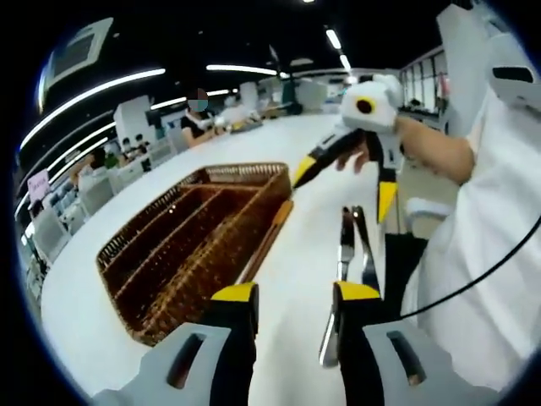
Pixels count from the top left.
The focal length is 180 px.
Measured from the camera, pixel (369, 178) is 34 cm away.
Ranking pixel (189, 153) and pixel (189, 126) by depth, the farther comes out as pixel (189, 126).
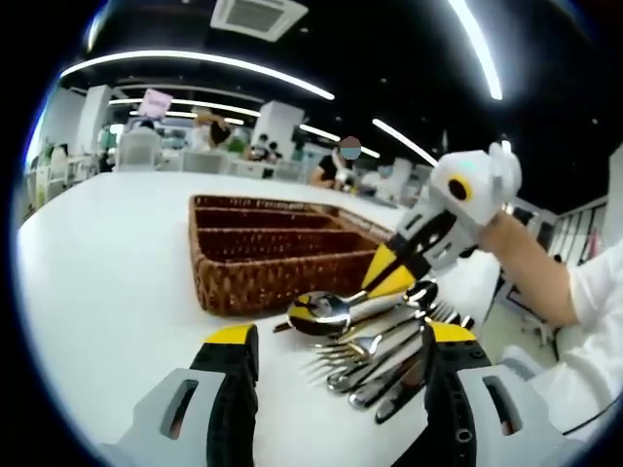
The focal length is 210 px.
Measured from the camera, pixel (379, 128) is 405 cm away.
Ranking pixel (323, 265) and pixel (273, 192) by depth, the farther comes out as pixel (273, 192).
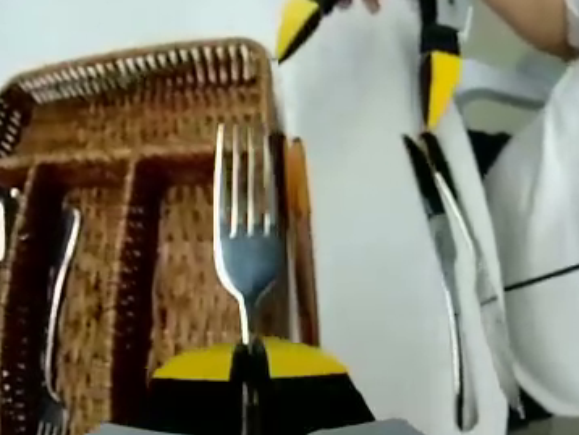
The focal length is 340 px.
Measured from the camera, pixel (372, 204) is 24 cm away.
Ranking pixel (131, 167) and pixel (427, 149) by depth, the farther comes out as pixel (427, 149).
